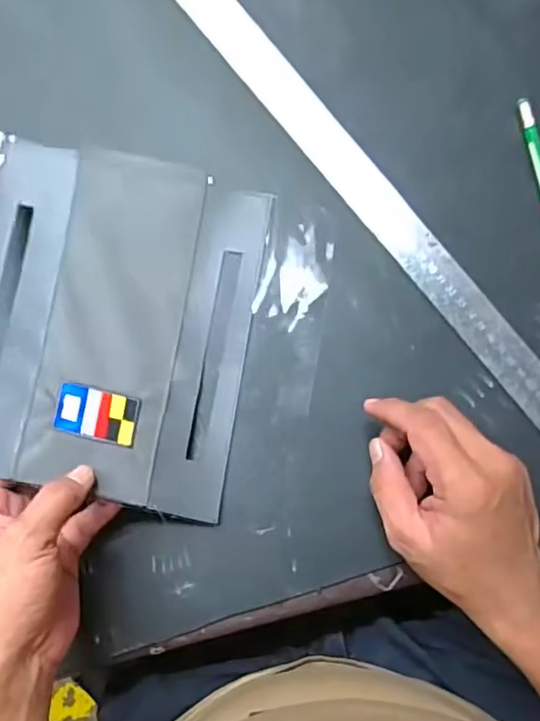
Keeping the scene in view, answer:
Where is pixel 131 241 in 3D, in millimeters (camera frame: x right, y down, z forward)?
(-91, -70, 433)

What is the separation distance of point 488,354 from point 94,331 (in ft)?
0.835

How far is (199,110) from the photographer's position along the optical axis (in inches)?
18.05

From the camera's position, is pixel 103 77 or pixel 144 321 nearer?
pixel 144 321

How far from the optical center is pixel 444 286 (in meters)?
0.429

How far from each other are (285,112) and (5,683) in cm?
39.3

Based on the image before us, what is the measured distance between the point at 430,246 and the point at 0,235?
27.7 cm

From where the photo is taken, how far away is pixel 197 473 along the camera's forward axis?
1.308 ft

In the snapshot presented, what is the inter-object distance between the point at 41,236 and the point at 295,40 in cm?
21.2

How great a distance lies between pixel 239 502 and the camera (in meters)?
0.401

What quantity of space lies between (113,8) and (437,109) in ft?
0.733

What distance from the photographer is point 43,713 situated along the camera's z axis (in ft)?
1.025

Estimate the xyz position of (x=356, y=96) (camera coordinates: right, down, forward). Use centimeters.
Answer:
(5.5, -16.2, 46.3)

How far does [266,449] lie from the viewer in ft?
1.339

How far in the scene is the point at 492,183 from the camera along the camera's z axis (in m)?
0.443

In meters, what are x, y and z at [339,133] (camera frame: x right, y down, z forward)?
(0.044, -0.138, 0.457)

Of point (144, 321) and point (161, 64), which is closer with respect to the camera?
point (144, 321)

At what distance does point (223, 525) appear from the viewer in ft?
1.303

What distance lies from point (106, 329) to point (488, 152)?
0.270 meters

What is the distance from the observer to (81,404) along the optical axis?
0.386 meters
